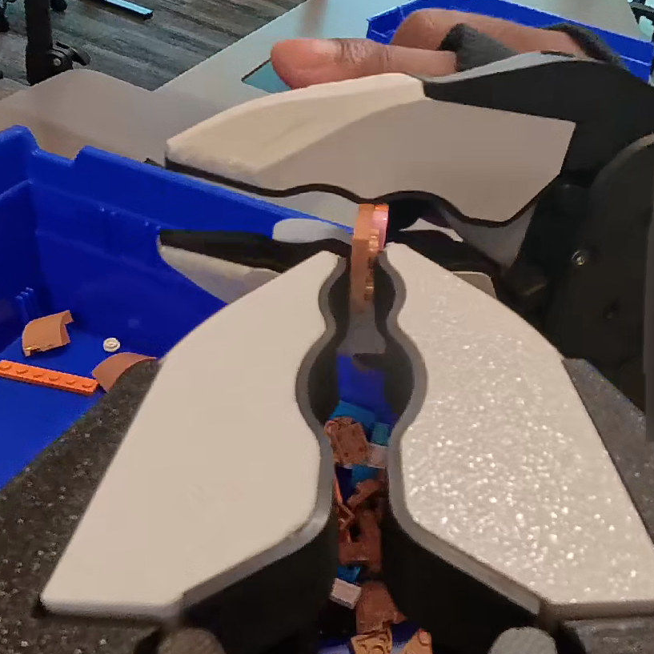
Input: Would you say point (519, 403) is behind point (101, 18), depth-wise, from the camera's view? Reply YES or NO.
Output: NO.
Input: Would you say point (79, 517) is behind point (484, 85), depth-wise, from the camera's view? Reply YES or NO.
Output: NO.
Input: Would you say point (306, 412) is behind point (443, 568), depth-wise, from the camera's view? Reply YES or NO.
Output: YES.
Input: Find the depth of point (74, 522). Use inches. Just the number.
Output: 2.9
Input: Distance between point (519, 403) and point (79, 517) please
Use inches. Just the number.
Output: 2.2
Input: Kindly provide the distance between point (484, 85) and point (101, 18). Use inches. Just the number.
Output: 129.2
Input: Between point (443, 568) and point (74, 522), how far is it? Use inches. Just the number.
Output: 1.6
